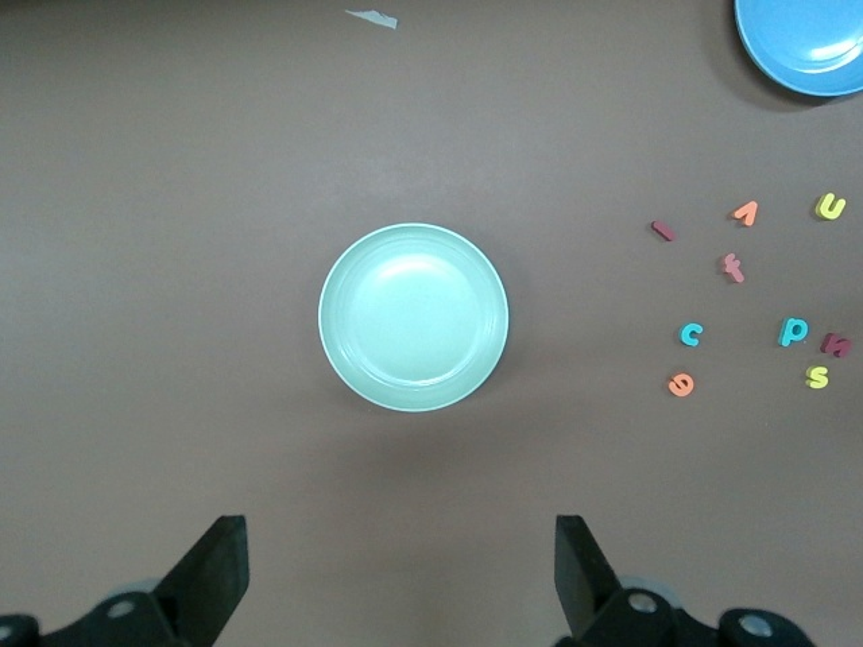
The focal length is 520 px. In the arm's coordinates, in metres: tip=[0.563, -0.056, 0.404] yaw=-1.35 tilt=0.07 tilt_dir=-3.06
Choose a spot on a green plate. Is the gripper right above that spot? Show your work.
Green plate: pixel (411, 313)
Going straight down, the gripper lands at: (429, 328)
Gap right in the image ≈ -0.019 m
Gap up in the image ≈ 0.017 m
Image right, in the arm's axes = (cos(yaw), sin(yaw)) = (cos(-1.35), sin(-1.35)) = (0.219, -0.976)
Image up, in the arm's axes = (-sin(yaw), cos(yaw)) = (0.976, 0.219)
Move = gap right × image right + gap up × image up = -0.019 × (0.219, -0.976) + 0.017 × (0.976, 0.219) = (0.012, 0.022) m
Goal = tip + move = (0.563, -0.056) + (0.012, 0.022) = (0.575, -0.034) m
Length of the move = √(0.012² + 0.022²) = 0.025 m
Lined up (within 0.02 m)? 0.025 ≥ 0.02, so no
